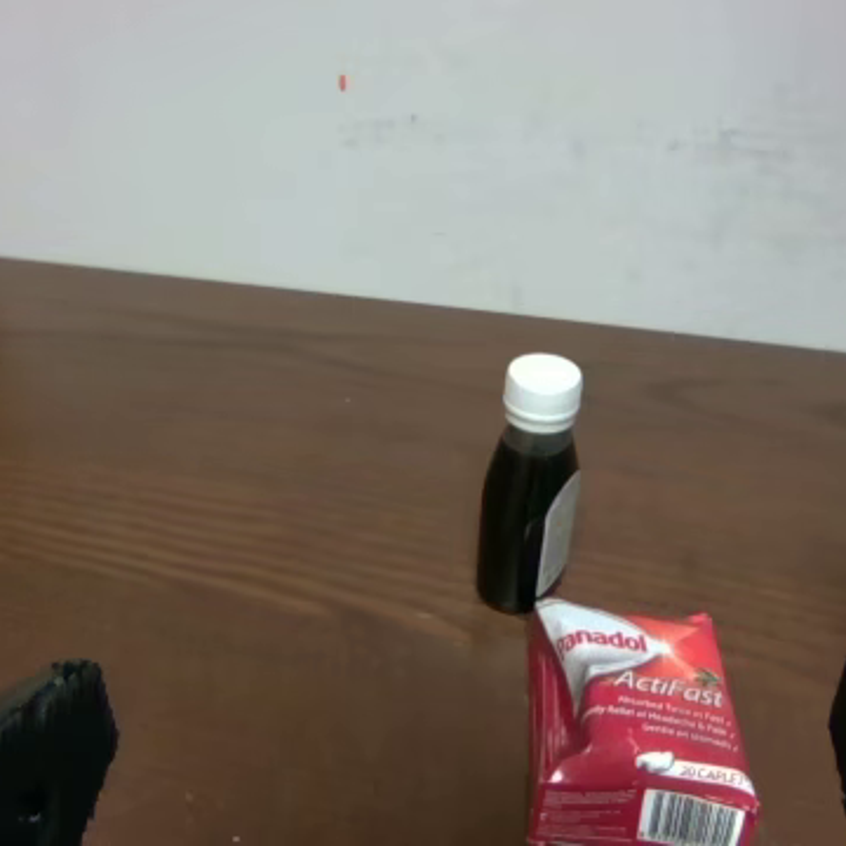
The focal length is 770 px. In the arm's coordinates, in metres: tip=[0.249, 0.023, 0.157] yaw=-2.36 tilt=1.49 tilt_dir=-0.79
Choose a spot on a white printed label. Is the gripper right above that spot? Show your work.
White printed label: at (560, 513)
Where the gripper would land: below the image
Offset right in the image ≈ 0.052 m
Offset up in the image ≈ 0.192 m
Image right, in the arm's axes = (cos(yaw), sin(yaw)) = (cos(-2.36), sin(-2.36)) = (-0.710, -0.704)
Image up, in the arm's axes = (-sin(yaw), cos(yaw)) = (0.704, -0.710)
Move = offset right × image right + offset up × image up = 0.052 × (-0.710, -0.704) + 0.192 × (0.704, -0.710) = (0.098, -0.173) m
Target = tip + move = (0.249, 0.023) + (0.098, -0.173) = (0.347, -0.150) m
Distance to move = √(0.098² + (-0.173)²) = 0.199 m
Lined up (within 0.02 m)? 0.199 ≥ 0.02, so no
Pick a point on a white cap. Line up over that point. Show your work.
White cap: at (546, 379)
Where the gripper would land: below the image
Offset right in the image ≈ 0.038 m
Offset up in the image ≈ 0.197 m
Image right, in the arm's axes = (cos(yaw), sin(yaw)) = (cos(-2.36), sin(-2.36)) = (-0.710, -0.704)
Image up, in the arm's axes = (-sin(yaw), cos(yaw)) = (0.704, -0.710)
Move = offset right × image right + offset up × image up = 0.038 × (-0.710, -0.704) + 0.197 × (0.704, -0.710) = (0.112, -0.167) m
Target = tip + move = (0.249, 0.023) + (0.112, -0.167) = (0.361, -0.144) m
Distance to move = √(0.112² + (-0.167)²) = 0.201 m
Lined up already (within 0.02 m)? 0.201 ≥ 0.02, so no
